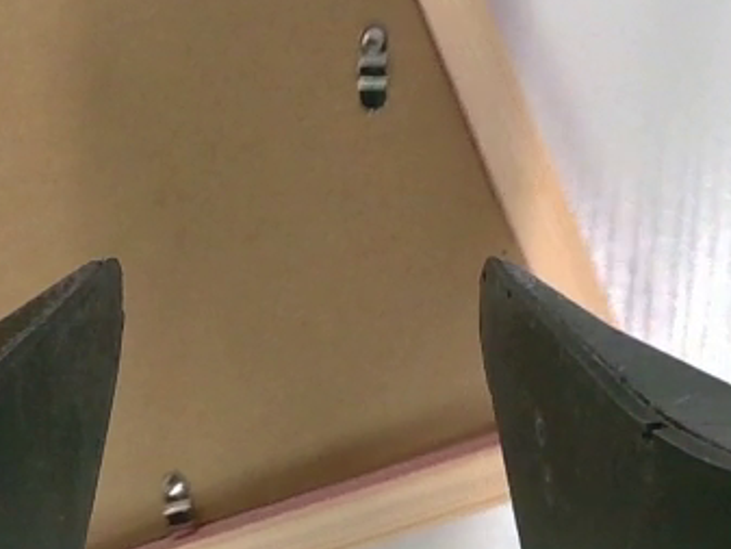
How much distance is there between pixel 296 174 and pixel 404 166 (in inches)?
1.19

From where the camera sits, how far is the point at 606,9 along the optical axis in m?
0.235

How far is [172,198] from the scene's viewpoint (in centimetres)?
24.1

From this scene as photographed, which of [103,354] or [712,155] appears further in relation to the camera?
[712,155]

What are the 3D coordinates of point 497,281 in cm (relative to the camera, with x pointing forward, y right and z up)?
(13.7, 2.1, -0.1)

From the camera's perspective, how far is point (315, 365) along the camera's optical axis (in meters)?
0.240

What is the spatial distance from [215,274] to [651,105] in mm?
131

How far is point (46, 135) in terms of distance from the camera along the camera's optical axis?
24.4 centimetres

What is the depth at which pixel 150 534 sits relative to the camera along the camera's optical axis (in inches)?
10.02

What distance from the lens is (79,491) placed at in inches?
4.78

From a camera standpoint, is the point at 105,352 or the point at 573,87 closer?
the point at 105,352

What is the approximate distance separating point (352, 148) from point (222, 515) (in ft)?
0.369

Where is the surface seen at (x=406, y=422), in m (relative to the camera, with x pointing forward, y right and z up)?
(0.238, 0.012, -0.040)

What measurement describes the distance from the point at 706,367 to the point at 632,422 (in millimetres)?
175

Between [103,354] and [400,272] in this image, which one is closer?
[103,354]

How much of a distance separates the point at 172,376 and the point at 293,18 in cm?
10.8

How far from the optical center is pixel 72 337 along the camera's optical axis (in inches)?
4.57

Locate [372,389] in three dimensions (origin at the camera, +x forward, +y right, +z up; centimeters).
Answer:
(23.9, 0.2, -3.1)

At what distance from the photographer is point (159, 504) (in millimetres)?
252

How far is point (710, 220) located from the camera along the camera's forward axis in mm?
238
